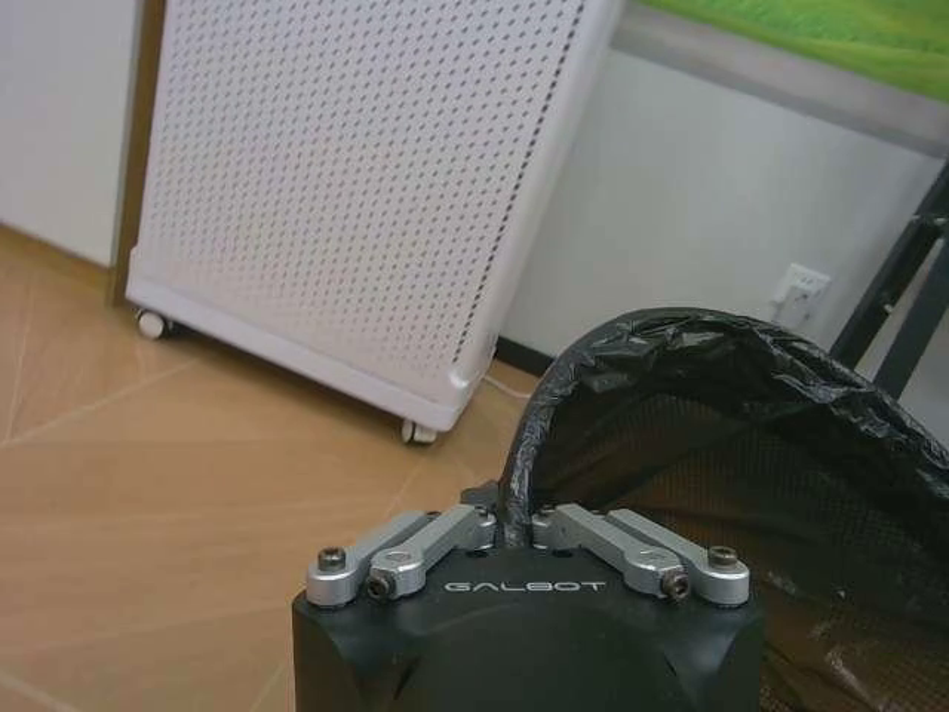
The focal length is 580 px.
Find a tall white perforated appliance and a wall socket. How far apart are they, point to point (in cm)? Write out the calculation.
Tall white perforated appliance: at (358, 155), depth ~ 76.8 cm
Wall socket: at (802, 288), depth ~ 115.9 cm
Offset across the image ~ 81.8 cm
Depth offset = 115.9 - 76.8 = 39.1 cm
Total distance = sqrt(offset across the image**2 + depth offset**2) = sqrt(81.8**2 + 39.1**2) = 90.7 cm
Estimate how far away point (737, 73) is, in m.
1.093
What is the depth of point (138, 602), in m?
0.528
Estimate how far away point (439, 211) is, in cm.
76.6
